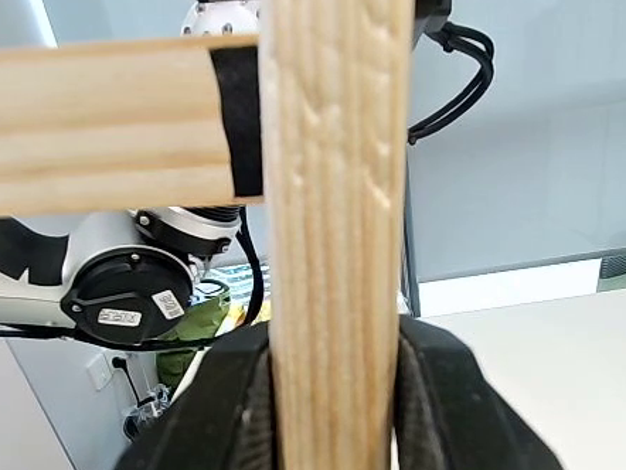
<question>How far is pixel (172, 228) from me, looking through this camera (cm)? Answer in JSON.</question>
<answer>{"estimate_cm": 29.7}</answer>
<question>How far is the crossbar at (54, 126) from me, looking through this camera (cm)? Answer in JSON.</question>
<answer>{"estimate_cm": 9.0}</answer>
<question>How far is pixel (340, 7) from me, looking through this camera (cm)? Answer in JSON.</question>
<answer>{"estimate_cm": 7.1}</answer>
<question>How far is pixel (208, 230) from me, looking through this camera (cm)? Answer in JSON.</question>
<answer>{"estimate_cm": 30.1}</answer>
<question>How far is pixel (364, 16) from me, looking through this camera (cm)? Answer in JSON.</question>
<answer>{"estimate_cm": 7.1}</answer>
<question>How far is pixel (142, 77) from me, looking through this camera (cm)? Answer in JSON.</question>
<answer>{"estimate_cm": 8.8}</answer>
